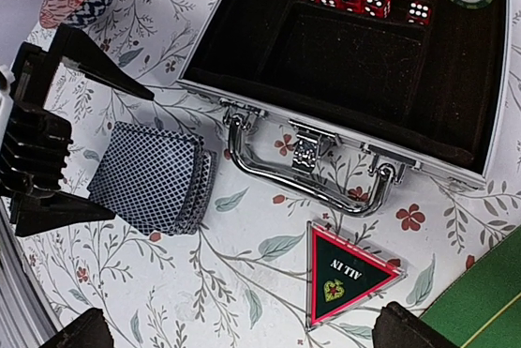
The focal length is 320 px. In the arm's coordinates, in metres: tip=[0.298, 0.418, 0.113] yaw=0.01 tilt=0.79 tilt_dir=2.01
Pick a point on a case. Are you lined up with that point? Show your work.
Case: at (410, 95)
Where the gripper would land if lowered straight down: (306, 288)
Error right in the image ≈ 0.074 m
Error up in the image ≈ 0.105 m
Image right, in the arm's axes = (cos(yaw), sin(yaw)) = (cos(0.01), sin(0.01)) = (1.000, 0.010)
Image up, in the arm's axes = (-sin(yaw), cos(yaw)) = (-0.010, 1.000)
Move = error right × image right + error up × image up = 0.074 × (1.000, 0.010) + 0.105 × (-0.010, 1.000) = (0.073, 0.106) m
New position = tip + move = (0.298, 0.418) + (0.073, 0.106) = (0.371, 0.524) m
Length of the move = √(0.073² + 0.106²) = 0.129 m
Lined up (within 0.02 m)? 0.129 ≥ 0.02, so no
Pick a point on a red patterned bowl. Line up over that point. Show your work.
Red patterned bowl: at (81, 4)
Where the gripper would land if lowered straight down: (306, 288)
Error right in the image ≈ -0.183 m
Error up in the image ≈ 0.252 m
Image right, in the arm's axes = (cos(yaw), sin(yaw)) = (cos(0.01), sin(0.01)) = (1.000, 0.010)
Image up, in the arm's axes = (-sin(yaw), cos(yaw)) = (-0.010, 1.000)
Move = error right × image right + error up × image up = -0.183 × (1.000, 0.010) + 0.252 × (-0.010, 1.000) = (-0.186, 0.250) m
New position = tip + move = (0.298, 0.418) + (-0.186, 0.250) = (0.112, 0.668) m
Length of the move = √((-0.186)² + 0.250²) = 0.312 m
Lined up already (within 0.02 m)? 0.312 ≥ 0.02, so no
